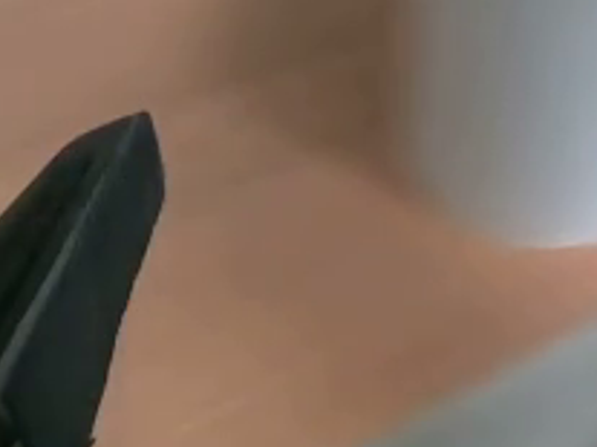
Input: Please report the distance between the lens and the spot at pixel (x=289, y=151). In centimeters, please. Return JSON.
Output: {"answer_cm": 55.0}
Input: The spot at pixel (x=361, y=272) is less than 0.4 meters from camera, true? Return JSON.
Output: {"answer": false}
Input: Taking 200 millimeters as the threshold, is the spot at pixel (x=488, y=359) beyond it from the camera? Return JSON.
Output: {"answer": true}
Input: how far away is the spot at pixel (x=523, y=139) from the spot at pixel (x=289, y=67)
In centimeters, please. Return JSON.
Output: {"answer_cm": 19.7}
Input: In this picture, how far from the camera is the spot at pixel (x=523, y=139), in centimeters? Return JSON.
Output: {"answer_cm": 44.1}
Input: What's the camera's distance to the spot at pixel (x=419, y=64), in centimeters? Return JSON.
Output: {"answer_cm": 45.7}
